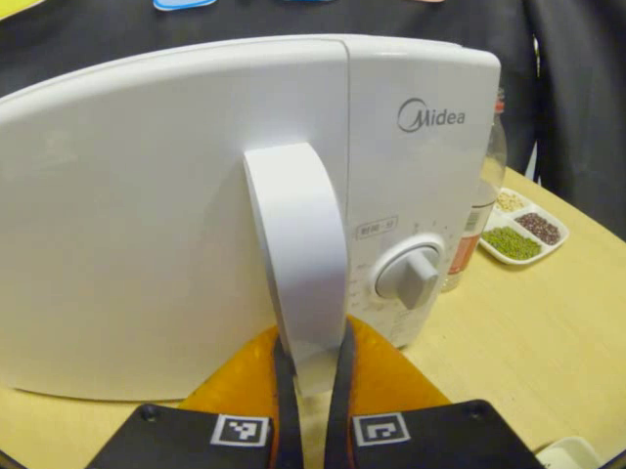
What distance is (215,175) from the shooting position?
9.4cm

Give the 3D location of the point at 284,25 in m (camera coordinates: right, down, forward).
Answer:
(-0.056, -0.446, 0.465)

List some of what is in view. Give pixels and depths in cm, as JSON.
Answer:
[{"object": "vertical door handle", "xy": [293, 234], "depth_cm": 8.5}, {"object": "dial knob", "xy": [409, 276], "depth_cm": 15.2}, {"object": "white microwave", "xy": [127, 234], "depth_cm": 9.6}]

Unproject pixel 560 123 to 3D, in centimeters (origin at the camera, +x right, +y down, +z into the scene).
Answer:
(67.3, -31.1, 58.9)

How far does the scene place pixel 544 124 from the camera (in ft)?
2.202

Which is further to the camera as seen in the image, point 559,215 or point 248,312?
point 559,215

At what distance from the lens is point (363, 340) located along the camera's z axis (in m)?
0.124

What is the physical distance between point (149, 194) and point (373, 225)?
0.293 feet

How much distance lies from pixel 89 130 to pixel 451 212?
0.158 m

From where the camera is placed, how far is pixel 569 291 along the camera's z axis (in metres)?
0.282

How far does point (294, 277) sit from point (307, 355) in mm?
50

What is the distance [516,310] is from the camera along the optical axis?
278 mm

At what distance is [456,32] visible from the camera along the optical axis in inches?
22.21

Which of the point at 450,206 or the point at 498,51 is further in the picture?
the point at 498,51

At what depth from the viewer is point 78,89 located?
63mm

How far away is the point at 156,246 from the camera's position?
0.103 metres

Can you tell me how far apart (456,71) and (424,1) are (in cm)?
71.4

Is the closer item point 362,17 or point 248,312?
point 248,312
